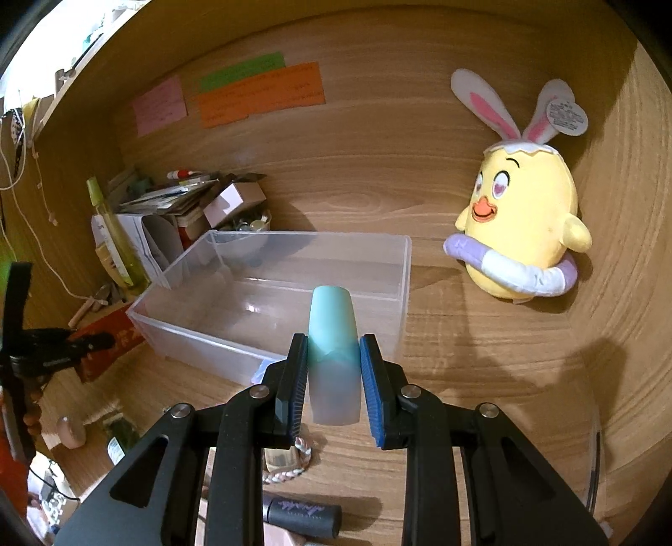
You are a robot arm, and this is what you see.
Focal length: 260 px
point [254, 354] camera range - 159 mm
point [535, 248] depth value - 180 mm
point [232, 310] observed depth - 307 mm
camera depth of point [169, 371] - 236 mm
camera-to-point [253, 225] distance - 358 mm
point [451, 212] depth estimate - 343 mm
